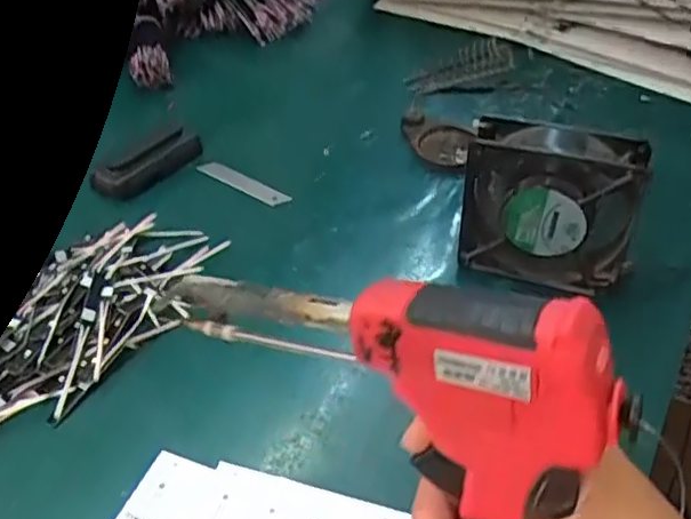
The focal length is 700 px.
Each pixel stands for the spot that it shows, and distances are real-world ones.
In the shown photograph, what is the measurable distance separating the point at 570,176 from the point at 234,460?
0.955 ft

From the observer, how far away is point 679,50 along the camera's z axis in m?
0.709

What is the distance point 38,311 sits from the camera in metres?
0.499

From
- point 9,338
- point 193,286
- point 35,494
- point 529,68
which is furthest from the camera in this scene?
point 529,68

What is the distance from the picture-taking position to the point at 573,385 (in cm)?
21.3

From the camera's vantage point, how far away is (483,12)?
797 millimetres

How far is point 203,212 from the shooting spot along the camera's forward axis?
0.591m

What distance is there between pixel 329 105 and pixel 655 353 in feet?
1.306

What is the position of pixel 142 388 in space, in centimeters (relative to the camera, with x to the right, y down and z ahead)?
(-13.6, 8.6, 46.9)

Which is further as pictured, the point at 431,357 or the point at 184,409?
the point at 184,409

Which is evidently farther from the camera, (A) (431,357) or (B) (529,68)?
(B) (529,68)

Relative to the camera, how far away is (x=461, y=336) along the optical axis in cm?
22.5

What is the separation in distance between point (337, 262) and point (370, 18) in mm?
426

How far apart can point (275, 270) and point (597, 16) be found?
456 millimetres

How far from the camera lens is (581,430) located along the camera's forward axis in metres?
0.216

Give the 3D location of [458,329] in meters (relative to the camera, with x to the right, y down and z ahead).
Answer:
(0.036, 0.023, 0.225)

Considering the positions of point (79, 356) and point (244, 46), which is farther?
point (244, 46)

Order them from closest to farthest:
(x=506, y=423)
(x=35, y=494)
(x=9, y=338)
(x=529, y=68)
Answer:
(x=506, y=423) → (x=35, y=494) → (x=9, y=338) → (x=529, y=68)

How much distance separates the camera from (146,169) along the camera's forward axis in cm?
62.2

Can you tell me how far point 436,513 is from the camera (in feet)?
0.845

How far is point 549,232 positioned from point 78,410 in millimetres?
346

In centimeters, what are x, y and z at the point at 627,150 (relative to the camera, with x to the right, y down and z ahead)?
(19.0, -7.4, 47.2)

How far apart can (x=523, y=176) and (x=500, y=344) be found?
0.986 feet
